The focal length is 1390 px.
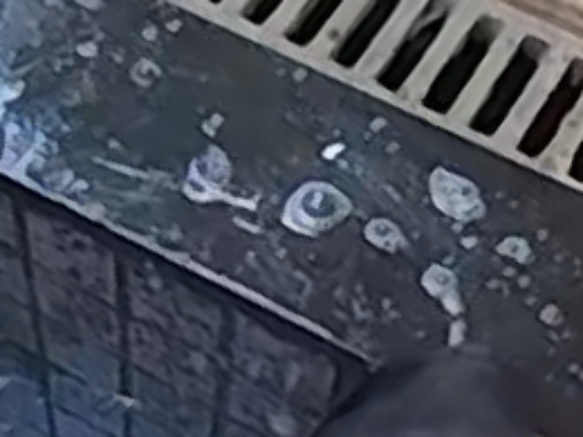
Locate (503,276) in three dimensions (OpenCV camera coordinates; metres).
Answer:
(0.079, 0.022, 0.532)

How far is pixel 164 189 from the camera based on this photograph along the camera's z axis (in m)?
0.541

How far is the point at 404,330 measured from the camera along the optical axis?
51.9 cm

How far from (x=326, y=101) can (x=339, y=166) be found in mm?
31

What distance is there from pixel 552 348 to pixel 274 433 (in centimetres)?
13.7

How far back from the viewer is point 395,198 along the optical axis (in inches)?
21.56

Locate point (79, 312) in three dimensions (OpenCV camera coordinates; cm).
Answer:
(-9.4, 4.2, 61.3)

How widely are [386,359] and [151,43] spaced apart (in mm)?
168

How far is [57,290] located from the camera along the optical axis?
1.996ft

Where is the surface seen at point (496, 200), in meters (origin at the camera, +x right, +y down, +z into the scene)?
(0.079, -0.007, 0.551)

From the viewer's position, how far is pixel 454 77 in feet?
3.880

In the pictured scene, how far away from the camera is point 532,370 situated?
514mm

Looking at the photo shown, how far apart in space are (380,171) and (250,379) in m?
0.103

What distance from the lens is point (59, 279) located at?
598mm

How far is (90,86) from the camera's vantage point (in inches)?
22.26

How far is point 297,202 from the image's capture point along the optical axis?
0.544 metres

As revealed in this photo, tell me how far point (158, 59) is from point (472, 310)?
0.165 metres

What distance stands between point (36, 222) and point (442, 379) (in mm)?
183
